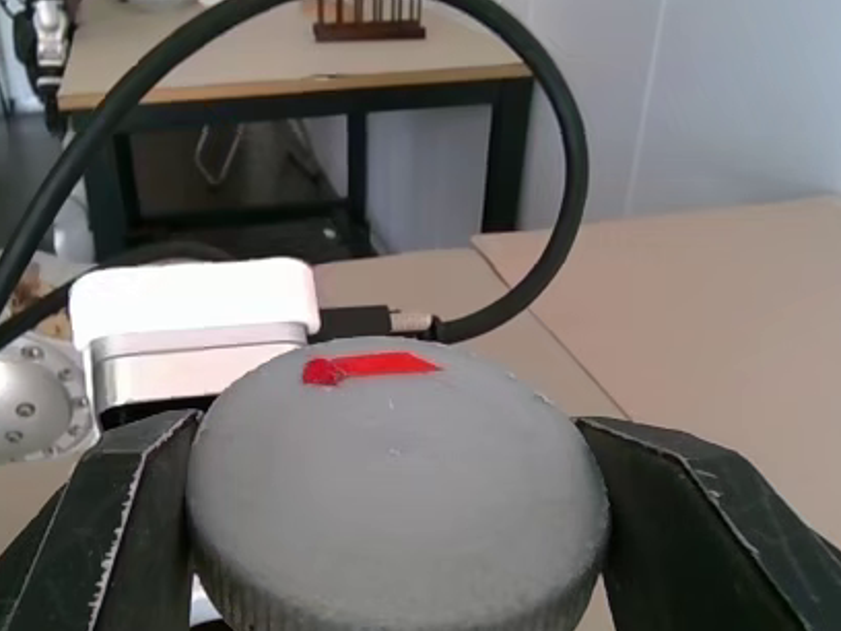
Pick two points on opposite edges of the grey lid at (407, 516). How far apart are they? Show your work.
Physical span ≈ 4.5 cm
Edges: (190, 516), (607, 516)
Span in the image = 607 − 190 = 417 px
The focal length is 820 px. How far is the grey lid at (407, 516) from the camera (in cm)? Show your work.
Distance from the camera = focal length × physical span / span in the image = 820 × 4.5 / 417 = 8.8 cm
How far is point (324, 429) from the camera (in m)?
0.096
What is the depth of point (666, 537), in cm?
7.9
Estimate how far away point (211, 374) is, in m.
0.149
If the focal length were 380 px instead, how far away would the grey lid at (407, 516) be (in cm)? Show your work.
Distance from the camera = focal length × physical span / span in the image = 380 × 4.5 / 417 = 4.1 cm
